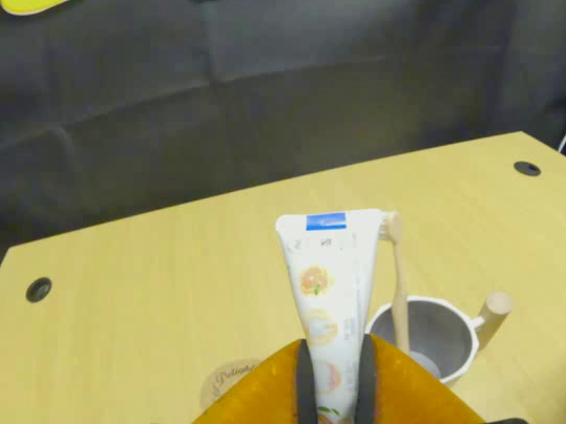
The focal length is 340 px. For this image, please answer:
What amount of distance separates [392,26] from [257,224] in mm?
497

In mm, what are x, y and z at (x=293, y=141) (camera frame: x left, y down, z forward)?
(-18, -154, 630)

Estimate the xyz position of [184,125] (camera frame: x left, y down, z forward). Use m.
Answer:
(0.187, -0.179, 0.587)

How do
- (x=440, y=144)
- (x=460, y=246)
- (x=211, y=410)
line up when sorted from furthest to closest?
(x=440, y=144)
(x=460, y=246)
(x=211, y=410)

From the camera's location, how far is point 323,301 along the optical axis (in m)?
0.130

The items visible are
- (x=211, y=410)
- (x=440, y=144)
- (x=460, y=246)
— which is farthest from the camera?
(x=440, y=144)

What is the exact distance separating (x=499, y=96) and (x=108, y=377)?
97.0 cm

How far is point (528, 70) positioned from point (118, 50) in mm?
940

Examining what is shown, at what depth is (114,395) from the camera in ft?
1.002

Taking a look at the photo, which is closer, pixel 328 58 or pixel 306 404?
pixel 306 404

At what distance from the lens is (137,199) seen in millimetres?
636

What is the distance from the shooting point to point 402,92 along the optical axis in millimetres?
609

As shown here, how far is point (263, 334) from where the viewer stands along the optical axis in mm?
363

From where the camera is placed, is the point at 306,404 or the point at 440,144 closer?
the point at 306,404

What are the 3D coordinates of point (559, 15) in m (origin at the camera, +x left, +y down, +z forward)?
(-0.740, -0.636, 0.534)

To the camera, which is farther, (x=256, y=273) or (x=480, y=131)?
(x=480, y=131)

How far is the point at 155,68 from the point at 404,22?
1.600 feet

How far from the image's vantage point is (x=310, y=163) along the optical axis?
656 mm

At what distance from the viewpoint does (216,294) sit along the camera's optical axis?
0.427m

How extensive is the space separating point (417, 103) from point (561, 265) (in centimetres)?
45.8

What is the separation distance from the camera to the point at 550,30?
560mm

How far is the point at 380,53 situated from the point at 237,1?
29.4 centimetres

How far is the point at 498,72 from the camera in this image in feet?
2.005
